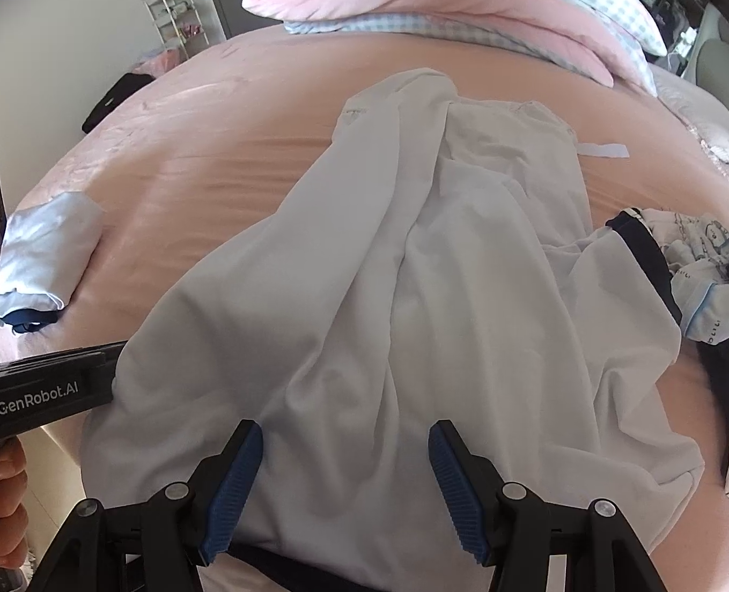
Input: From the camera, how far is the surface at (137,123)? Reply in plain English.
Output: The surface at (137,123) has a depth from the camera of 488 millimetres.
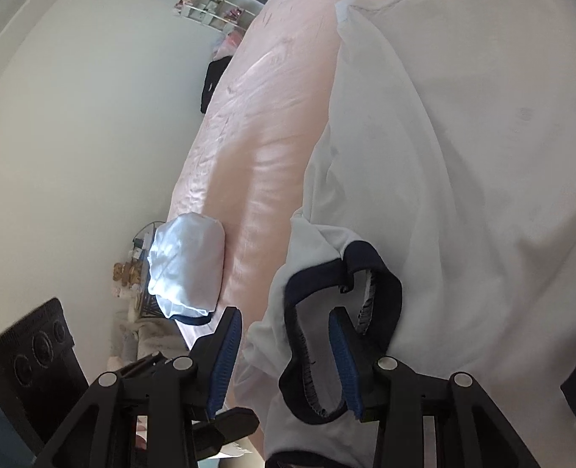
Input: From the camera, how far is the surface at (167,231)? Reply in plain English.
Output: The surface at (167,231) has a depth from the camera of 351 millimetres.
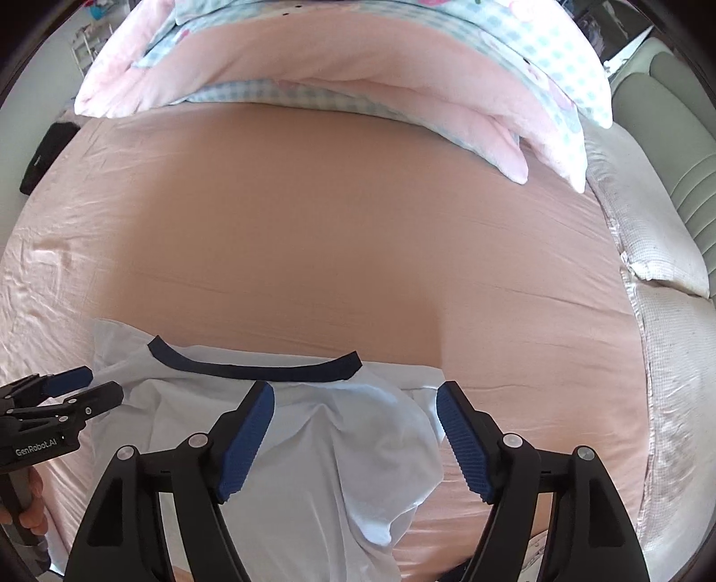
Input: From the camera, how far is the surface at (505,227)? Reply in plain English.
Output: The surface at (505,227) has a depth from the camera of 301 millimetres.
